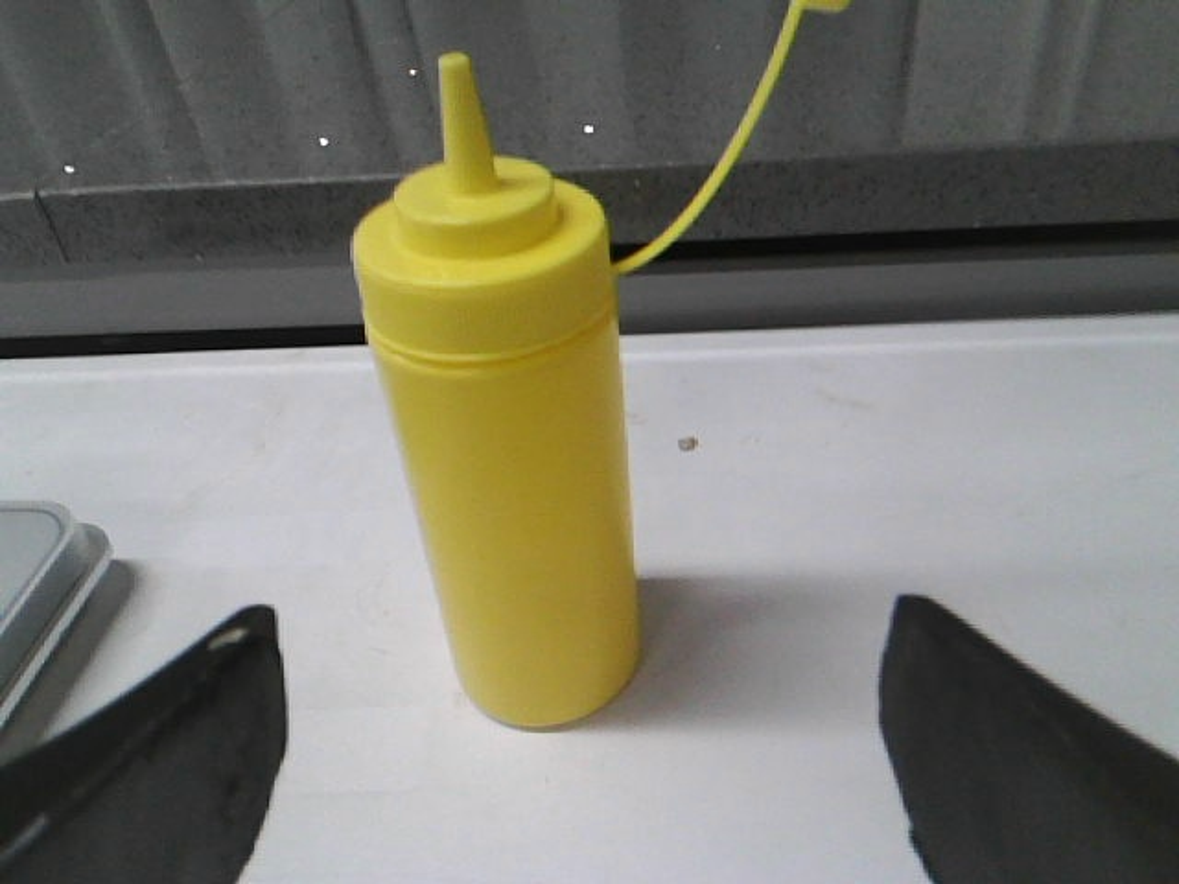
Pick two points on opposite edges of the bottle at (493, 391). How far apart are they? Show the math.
Physical size ≈ 5.7 cm
Edge pixels: (391, 409), (619, 369)
Size in pixels = √((619 - 391)² + (409 - 369)²) = 231 px
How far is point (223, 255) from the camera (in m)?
0.45
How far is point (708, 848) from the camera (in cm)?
25.7
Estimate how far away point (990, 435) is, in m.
0.39
